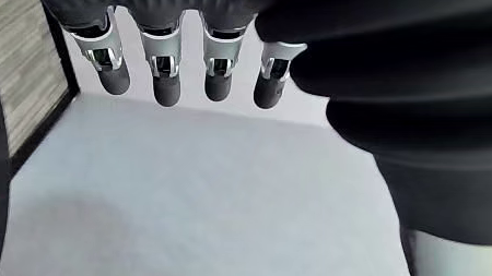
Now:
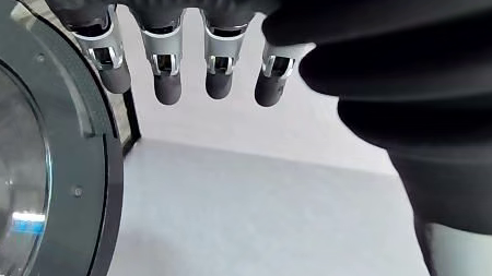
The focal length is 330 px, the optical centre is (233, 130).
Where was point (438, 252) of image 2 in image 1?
on the gripper
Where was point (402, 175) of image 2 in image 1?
on the gripper
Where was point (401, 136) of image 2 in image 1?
on the gripper
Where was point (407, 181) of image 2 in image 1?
on the gripper
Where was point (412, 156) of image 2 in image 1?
on the gripper
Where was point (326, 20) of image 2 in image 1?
on the gripper
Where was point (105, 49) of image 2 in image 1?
on the gripper
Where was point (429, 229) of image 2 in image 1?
on the gripper
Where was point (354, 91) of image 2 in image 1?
on the gripper
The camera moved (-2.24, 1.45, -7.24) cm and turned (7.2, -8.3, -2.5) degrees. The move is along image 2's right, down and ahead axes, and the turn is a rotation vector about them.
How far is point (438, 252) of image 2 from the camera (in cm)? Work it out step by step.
In image 1: it moves with the camera, so can't triangulate
Depth ≈ 7.9 cm
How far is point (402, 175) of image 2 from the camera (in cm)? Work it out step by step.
In image 1: it moves with the camera, so can't triangulate
Depth ≈ 7.5 cm
